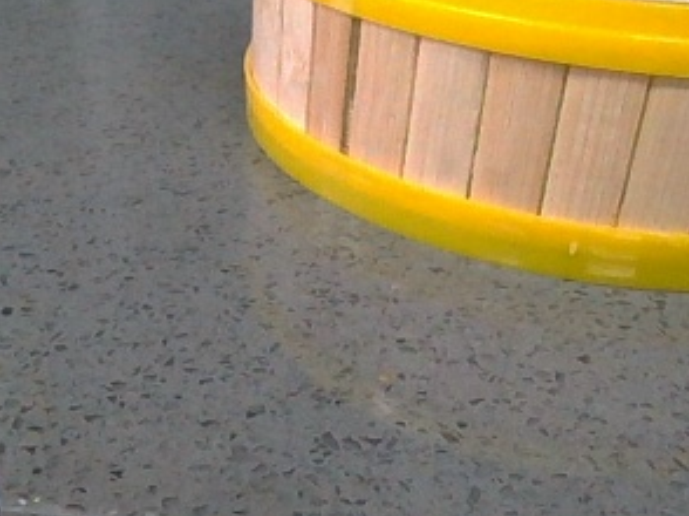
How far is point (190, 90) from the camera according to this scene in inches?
12.89

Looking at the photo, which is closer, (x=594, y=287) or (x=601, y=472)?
(x=601, y=472)

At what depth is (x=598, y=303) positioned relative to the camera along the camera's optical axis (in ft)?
0.72

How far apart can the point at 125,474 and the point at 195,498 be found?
0.045ft

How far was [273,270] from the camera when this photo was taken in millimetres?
223

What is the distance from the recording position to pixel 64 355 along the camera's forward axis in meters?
0.19

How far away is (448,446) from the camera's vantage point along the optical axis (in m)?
0.17

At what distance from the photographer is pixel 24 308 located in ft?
0.66

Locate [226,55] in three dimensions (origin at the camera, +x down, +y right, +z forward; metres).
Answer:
(-0.078, -0.046, 0.363)

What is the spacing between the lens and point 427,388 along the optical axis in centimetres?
18.8

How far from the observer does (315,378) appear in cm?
18.8

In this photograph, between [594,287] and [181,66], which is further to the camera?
[181,66]

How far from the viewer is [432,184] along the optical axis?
231 mm

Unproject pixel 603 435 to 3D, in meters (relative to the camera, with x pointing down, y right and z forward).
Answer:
(0.034, 0.049, 0.180)

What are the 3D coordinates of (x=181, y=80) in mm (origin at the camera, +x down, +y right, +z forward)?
(-63, -58, 334)

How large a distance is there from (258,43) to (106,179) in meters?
0.06

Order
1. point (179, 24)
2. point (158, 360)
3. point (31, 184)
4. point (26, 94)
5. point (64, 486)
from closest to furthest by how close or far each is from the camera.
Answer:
point (64, 486) < point (158, 360) < point (31, 184) < point (26, 94) < point (179, 24)

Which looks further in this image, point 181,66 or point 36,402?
point 181,66

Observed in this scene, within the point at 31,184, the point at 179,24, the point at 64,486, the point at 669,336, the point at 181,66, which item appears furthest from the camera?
the point at 179,24

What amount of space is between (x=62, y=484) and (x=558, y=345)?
108 mm

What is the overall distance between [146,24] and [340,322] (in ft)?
0.76

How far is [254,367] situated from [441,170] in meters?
0.07

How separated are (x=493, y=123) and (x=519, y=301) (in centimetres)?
4.1
